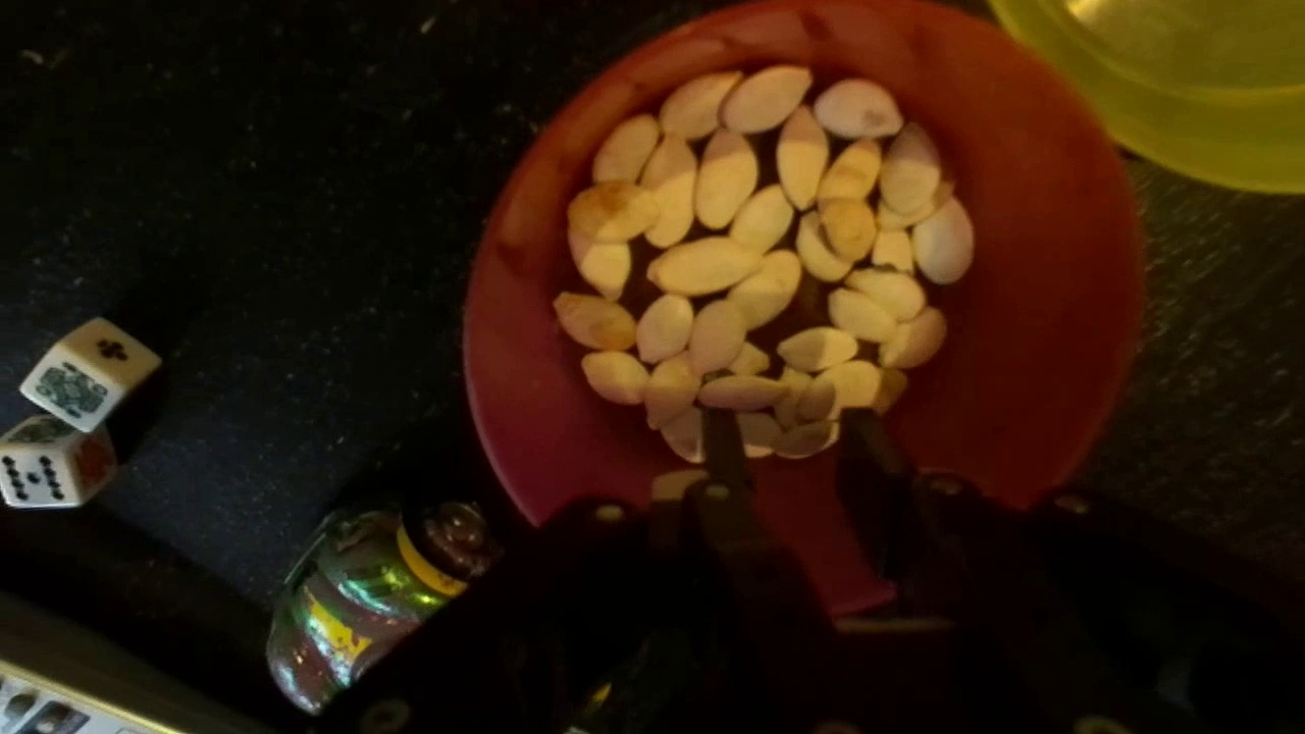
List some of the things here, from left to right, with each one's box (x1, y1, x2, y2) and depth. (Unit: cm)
- white poker die: [0, 414, 118, 509], 16.1 cm
- white poker die: [20, 318, 161, 433], 15.4 cm
- red bowl: [464, 0, 1143, 613], 15.5 cm
- pumpkin seed: [554, 293, 636, 351], 16.1 cm
- pumpkin seed: [568, 181, 660, 242], 14.8 cm
- pumpkin seed: [581, 351, 649, 406], 16.8 cm
- pumpkin seed: [592, 114, 662, 184], 14.7 cm
- pumpkin seed: [636, 294, 694, 364], 16.4 cm
- pumpkin seed: [640, 135, 697, 249], 15.0 cm
- pumpkin seed: [647, 237, 762, 297], 15.9 cm
- pumpkin seed: [660, 71, 743, 141], 14.5 cm
- pumpkin seed: [688, 300, 746, 375], 16.6 cm
- pumpkin seed: [697, 375, 788, 412], 17.3 cm
- pumpkin seed: [721, 65, 813, 134], 14.5 cm
- pumpkin seed: [727, 250, 802, 330], 16.5 cm
- pumpkin seed: [776, 106, 831, 211], 15.1 cm
- pumpkin seed: [777, 327, 859, 373], 17.1 cm
- pumpkin seed: [815, 78, 903, 140], 14.7 cm
- pumpkin seed: [880, 307, 947, 369], 17.2 cm
- yellow-green plastic bowl: [989, 0, 1305, 193], 15.9 cm

